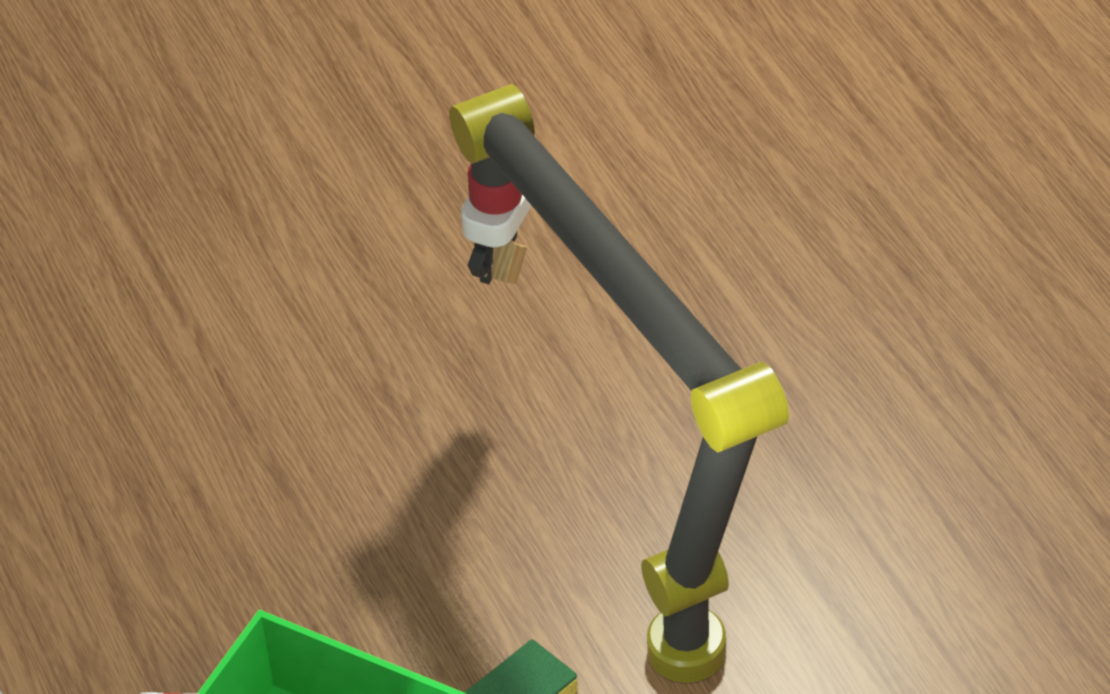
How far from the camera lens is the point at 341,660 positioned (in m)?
3.361

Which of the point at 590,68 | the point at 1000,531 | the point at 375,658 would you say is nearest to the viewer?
the point at 375,658

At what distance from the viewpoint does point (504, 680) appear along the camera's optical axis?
342.1cm

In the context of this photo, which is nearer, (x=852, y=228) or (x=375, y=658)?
(x=375, y=658)

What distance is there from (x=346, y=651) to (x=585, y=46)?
1.074m

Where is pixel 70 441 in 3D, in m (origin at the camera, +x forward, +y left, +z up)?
(3.716, 0.549, -0.107)

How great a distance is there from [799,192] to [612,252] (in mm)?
790

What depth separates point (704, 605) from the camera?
11.117 ft

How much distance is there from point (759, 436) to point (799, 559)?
0.598 feet

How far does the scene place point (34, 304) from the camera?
3.864m

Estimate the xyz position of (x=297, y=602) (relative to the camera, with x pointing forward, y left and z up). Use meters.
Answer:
(3.543, 0.279, -0.276)

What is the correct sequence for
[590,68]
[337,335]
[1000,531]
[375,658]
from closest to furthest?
1. [375,658]
2. [1000,531]
3. [337,335]
4. [590,68]

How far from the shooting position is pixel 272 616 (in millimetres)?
3379

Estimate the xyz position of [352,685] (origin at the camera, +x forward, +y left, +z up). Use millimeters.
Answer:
(3385, 209, -349)

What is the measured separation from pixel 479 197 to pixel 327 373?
1.302 ft

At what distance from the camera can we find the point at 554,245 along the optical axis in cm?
389.2

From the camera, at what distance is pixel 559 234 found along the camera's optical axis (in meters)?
3.259

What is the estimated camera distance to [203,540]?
3.608 meters

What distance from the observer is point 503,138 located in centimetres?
336.1

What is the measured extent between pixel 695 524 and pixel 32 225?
1.115m

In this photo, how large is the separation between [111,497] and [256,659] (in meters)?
0.350
